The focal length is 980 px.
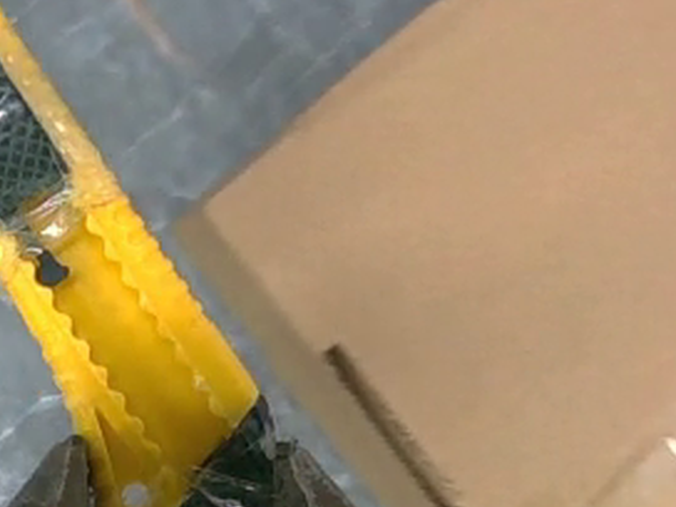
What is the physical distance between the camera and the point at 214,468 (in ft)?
0.467

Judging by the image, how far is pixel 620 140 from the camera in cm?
23.8

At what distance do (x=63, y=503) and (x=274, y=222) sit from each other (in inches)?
3.91

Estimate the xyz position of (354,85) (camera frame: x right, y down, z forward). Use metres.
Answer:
(0.003, -0.036, 0.217)

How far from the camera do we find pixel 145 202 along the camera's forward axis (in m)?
0.228

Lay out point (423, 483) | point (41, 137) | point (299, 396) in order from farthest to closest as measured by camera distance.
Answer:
1. point (299, 396)
2. point (423, 483)
3. point (41, 137)

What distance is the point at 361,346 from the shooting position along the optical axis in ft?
0.687

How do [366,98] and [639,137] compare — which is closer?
[366,98]

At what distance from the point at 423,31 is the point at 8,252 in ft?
0.393

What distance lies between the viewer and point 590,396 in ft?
0.751

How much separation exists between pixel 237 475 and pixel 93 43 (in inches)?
4.89

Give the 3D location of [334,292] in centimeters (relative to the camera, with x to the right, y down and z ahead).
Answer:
(-0.1, 0.8, 20.9)

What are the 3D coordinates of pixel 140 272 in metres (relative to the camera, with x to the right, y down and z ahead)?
(-0.029, 0.003, 0.142)

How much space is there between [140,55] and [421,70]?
0.065 m

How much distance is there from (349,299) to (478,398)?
0.122 ft

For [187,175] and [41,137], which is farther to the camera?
[187,175]

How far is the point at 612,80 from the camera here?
0.783 feet

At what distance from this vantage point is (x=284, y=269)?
8.09 inches

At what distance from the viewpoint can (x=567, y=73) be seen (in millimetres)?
235

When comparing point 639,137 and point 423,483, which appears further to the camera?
point 639,137

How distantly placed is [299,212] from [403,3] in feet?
0.251

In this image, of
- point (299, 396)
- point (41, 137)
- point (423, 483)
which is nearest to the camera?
point (41, 137)

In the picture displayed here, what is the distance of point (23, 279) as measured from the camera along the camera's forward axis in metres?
0.137
